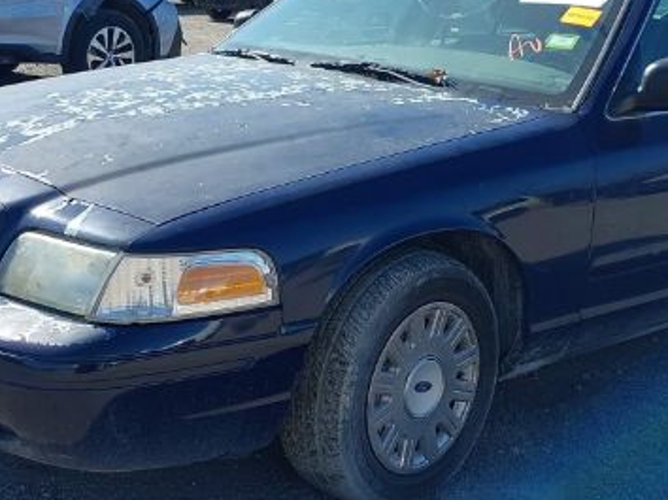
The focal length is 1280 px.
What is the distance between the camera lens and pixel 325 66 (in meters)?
4.57

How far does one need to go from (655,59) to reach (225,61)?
5.11 feet

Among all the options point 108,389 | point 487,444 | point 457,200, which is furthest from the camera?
point 487,444

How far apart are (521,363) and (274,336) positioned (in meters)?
1.11

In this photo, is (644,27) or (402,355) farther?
(644,27)

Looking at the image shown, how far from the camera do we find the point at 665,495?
4.08 m

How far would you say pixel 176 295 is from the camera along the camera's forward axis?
10.4ft

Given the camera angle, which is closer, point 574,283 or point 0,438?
point 0,438

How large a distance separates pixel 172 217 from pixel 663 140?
1.90m

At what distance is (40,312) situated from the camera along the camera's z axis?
3.19 meters

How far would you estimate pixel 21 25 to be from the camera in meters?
10.1

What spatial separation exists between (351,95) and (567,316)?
0.99m

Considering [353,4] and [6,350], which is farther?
[353,4]

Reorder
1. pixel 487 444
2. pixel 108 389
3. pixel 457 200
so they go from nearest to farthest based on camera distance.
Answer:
pixel 108 389
pixel 457 200
pixel 487 444

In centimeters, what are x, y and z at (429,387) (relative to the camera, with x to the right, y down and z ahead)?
(28, 40, 375)

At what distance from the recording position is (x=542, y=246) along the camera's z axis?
3960mm

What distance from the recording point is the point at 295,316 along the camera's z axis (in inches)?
131

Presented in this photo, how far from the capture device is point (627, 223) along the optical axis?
13.8 ft

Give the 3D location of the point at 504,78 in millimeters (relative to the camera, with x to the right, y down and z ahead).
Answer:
(576, -580, 4330)

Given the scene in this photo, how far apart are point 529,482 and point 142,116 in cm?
167

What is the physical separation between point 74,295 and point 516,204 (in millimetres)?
1382

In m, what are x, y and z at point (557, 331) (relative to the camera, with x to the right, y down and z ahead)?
(0.72, 0.26, 4.14)

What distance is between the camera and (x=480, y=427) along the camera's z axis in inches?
156
